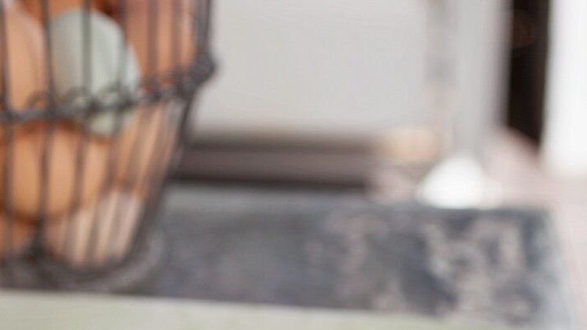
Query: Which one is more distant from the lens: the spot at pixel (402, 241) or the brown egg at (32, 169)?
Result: the spot at pixel (402, 241)
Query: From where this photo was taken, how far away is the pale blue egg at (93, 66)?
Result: 0.621 m
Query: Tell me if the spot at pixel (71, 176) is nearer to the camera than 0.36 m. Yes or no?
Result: no
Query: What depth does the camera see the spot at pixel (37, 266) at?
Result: 0.686 m
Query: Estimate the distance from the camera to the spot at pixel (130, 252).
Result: 0.712 m
